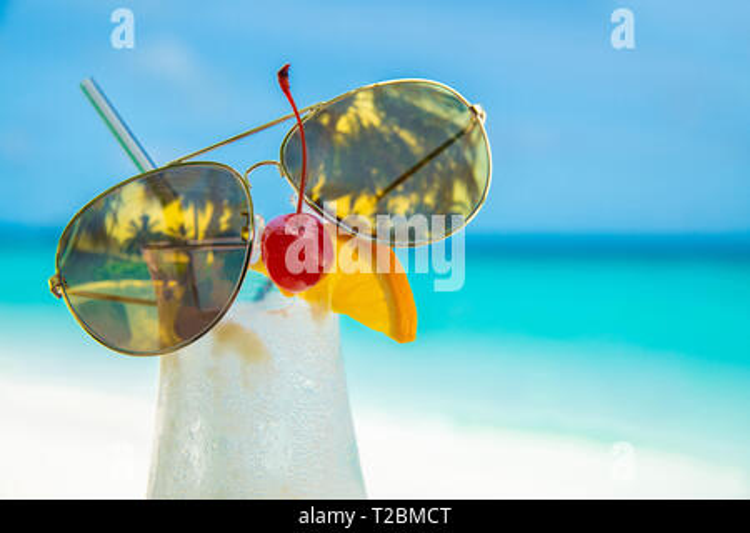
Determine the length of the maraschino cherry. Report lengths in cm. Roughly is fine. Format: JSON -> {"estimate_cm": 6}
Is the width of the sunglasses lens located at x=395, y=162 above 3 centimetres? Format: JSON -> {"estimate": true}
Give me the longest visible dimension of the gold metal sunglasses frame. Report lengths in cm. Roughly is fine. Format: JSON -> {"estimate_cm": 13}
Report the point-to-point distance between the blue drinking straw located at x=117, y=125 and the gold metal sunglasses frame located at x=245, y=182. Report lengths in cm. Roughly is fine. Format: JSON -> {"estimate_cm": 5}
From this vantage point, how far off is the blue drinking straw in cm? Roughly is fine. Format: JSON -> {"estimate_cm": 39}
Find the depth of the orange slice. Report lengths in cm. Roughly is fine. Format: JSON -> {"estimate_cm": 38}
